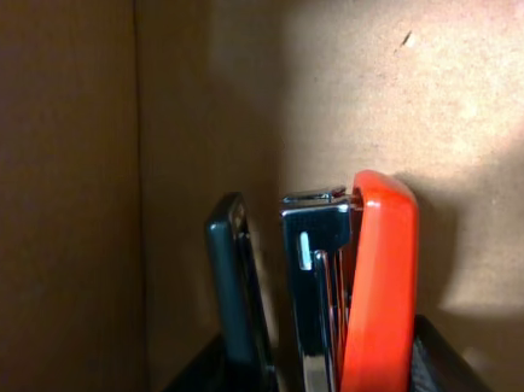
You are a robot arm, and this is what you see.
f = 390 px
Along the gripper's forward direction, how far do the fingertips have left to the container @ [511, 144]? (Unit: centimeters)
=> 2.4 cm
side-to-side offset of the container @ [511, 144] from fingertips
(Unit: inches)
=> Right by 1.9 in
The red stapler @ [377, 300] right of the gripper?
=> Yes
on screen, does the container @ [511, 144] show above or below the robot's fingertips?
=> Above
